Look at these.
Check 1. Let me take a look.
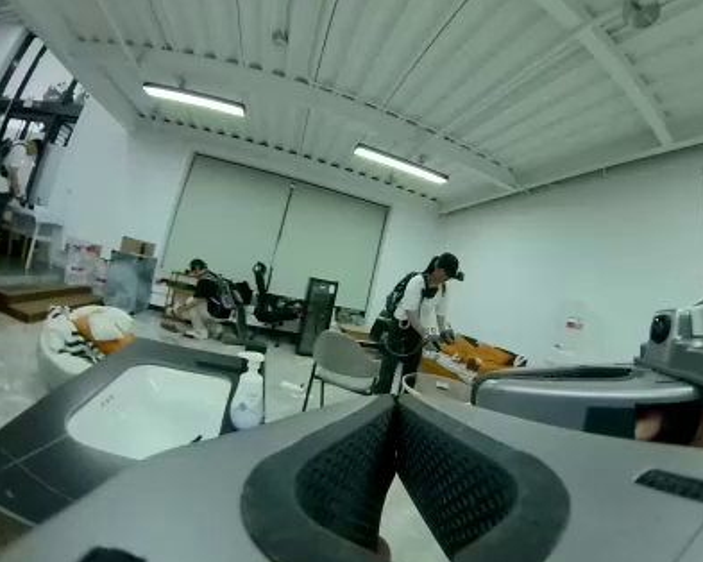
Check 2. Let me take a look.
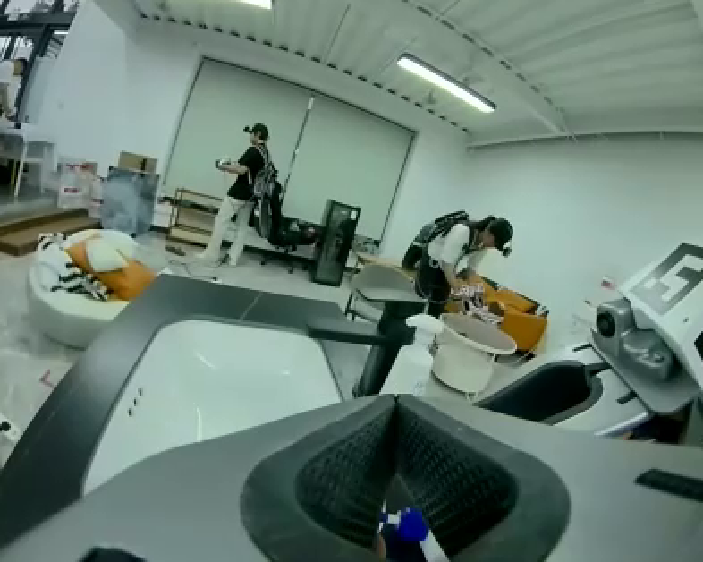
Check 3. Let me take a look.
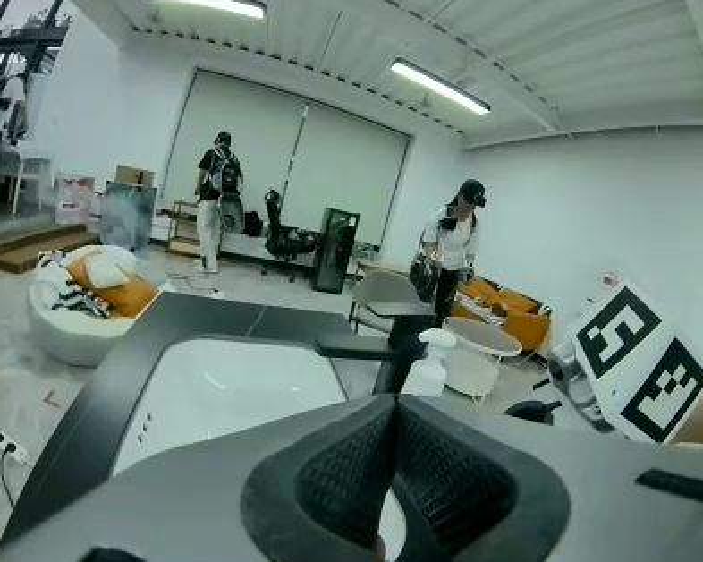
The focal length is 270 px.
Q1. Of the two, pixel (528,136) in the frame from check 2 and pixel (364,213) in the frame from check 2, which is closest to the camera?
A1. Pixel (528,136) in the frame from check 2.

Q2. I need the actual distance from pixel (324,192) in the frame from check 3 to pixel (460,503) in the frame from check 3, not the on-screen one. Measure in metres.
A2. About 4.38 metres.

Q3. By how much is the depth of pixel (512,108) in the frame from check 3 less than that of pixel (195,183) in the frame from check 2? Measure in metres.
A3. 0.93 metres.

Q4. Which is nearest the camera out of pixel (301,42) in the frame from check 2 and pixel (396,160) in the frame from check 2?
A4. Pixel (301,42) in the frame from check 2.

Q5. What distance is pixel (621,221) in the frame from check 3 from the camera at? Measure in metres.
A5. About 1.92 metres.

